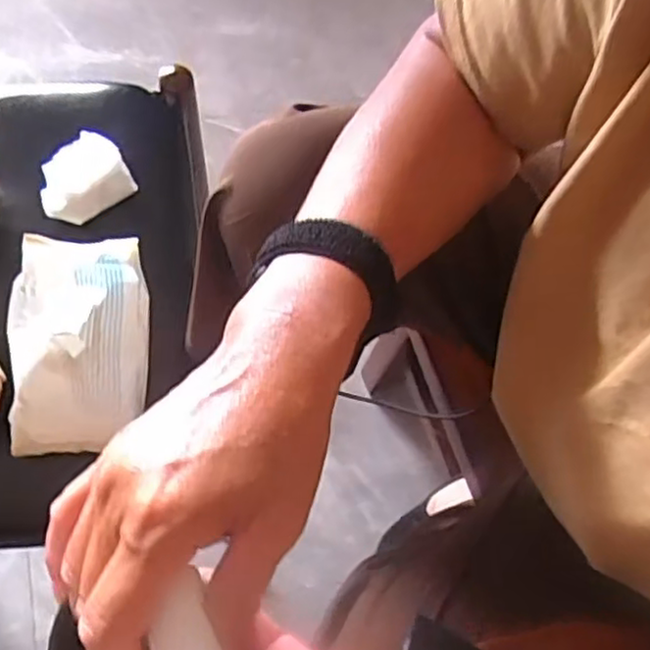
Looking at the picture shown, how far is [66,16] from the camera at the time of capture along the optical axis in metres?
1.249

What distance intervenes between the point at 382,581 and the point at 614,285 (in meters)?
0.298

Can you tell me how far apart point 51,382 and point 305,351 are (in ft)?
1.153

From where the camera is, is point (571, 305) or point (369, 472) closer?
point (571, 305)

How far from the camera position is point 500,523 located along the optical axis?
523 mm

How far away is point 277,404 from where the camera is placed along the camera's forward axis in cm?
24.8

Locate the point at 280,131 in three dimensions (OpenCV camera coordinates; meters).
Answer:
(-0.026, -0.110, 0.399)

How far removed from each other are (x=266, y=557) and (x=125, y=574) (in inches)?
2.02

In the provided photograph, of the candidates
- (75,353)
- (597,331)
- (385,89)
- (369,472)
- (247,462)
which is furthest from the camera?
(369,472)

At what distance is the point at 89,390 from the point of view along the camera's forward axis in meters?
0.551

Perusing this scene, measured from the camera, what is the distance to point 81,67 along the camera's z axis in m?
1.242

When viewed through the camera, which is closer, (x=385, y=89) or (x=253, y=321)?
(x=253, y=321)

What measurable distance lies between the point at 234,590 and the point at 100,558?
0.049 metres

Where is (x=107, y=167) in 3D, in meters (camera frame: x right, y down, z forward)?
(-0.205, -0.148, 0.648)

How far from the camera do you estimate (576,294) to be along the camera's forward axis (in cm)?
33.8

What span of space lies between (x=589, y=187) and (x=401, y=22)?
1348mm

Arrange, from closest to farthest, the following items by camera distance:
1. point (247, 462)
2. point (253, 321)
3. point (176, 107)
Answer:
point (247, 462)
point (253, 321)
point (176, 107)

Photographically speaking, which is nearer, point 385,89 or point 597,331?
point 597,331

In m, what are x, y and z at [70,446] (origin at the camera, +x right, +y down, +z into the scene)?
(-0.209, 0.100, 0.554)

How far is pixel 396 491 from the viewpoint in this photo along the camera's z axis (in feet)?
3.424

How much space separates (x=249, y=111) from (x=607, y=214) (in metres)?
1.203

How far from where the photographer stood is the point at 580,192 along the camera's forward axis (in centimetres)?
30.3

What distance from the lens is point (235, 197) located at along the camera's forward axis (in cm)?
40.3
